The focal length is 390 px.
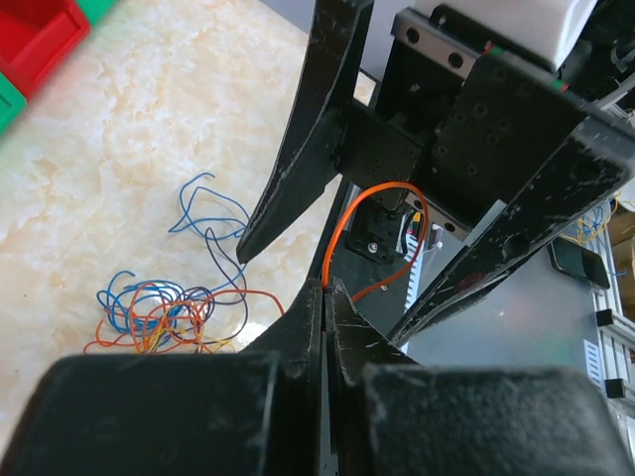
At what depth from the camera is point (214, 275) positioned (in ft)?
1.29

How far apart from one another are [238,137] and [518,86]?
39.7 cm

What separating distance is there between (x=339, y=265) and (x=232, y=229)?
0.13 metres

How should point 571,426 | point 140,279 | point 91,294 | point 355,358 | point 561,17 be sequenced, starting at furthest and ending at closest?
1. point 140,279
2. point 91,294
3. point 561,17
4. point 355,358
5. point 571,426

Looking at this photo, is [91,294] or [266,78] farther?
[266,78]

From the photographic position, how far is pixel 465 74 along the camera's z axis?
0.14m

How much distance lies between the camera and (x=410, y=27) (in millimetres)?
148

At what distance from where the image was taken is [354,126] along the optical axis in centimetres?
19.1

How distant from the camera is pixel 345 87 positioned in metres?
0.16

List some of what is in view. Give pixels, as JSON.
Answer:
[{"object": "cables", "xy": [159, 315]}, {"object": "orange cable", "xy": [370, 192]}]

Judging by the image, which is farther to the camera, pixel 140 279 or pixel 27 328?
pixel 140 279

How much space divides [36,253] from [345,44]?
1.057ft

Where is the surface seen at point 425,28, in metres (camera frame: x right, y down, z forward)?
(0.038, -0.079, 0.144)

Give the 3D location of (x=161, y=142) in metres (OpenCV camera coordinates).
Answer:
(-0.178, -0.106, 0.426)

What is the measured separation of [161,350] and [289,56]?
18.17 inches

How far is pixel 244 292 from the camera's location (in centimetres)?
39.9

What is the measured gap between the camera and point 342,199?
20.48 inches

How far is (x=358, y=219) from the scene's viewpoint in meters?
0.50
